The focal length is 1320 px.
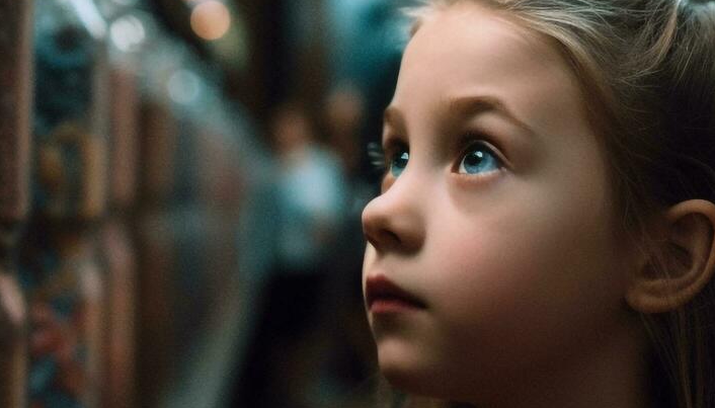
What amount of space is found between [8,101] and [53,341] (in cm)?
28

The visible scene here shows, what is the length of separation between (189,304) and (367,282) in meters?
1.51

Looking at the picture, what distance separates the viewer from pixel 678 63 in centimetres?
74

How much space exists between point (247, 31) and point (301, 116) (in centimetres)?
58

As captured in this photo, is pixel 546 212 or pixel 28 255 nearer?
pixel 546 212

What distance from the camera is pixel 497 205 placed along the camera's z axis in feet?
2.17

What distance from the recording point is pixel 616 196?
698 mm

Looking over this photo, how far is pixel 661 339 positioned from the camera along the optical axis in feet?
2.40

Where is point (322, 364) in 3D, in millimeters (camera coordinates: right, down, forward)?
(-180, 810, 6690)

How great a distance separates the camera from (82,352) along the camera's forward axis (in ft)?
3.28

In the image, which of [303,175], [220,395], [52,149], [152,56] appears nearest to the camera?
[52,149]

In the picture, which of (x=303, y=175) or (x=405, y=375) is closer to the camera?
(x=405, y=375)

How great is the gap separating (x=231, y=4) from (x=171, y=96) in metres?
4.53

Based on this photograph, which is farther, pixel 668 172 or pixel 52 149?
pixel 52 149

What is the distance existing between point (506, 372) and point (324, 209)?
5.15 metres

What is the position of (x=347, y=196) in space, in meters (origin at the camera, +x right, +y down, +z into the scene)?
(-0.05, -0.03, 5.95)

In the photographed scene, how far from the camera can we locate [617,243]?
2.30ft

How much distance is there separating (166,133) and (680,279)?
103 centimetres

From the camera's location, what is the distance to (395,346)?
2.18 feet

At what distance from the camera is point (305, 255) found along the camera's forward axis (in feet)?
18.2

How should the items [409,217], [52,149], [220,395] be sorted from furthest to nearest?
[220,395]
[52,149]
[409,217]

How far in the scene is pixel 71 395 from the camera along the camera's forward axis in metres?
0.95

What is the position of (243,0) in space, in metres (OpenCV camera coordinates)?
(-0.59, -1.05, 6.78)
